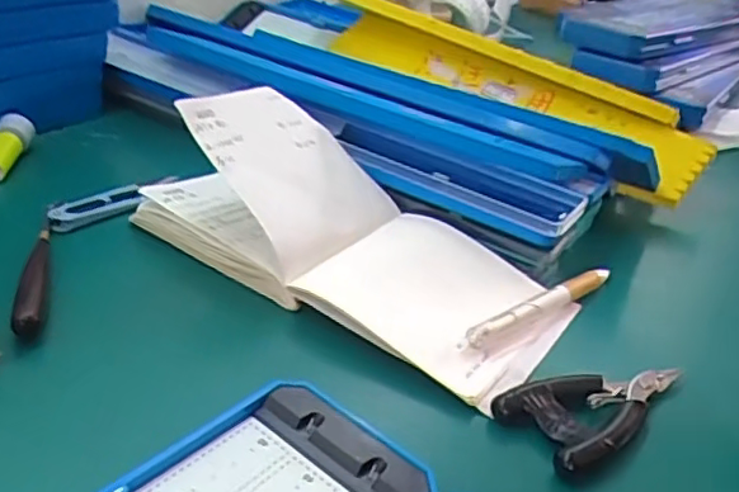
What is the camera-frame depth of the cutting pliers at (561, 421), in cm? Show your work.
Edges: (494, 399), (667, 389)
Physical size across the view ≈ 8.2 cm
Size in the image = √((667 - 494)² + (399 - 389)²) = 173 px
Focal length ≈ 720 px
Distance = focal length × physical size / size in the image = 720 × 8.2 / 173 = 34.1 cm
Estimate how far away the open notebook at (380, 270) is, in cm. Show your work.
Edges: (176, 101), (570, 322)
Physical size across the view ≈ 26.3 cm
Size in the image = √((570 - 176)² + (322 - 101)²) = 452 px
Distance = focal length × physical size / size in the image = 720 × 26.3 / 452 = 41.9 cm
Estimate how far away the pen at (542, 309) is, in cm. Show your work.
Edges: (465, 346), (609, 274)
Physical size across the view ≈ 9.1 cm
Size in the image = √((609 - 465)² + (346 - 274)²) = 161 px
Distance = focal length × physical size / size in the image = 720 × 9.1 / 161 = 40.7 cm
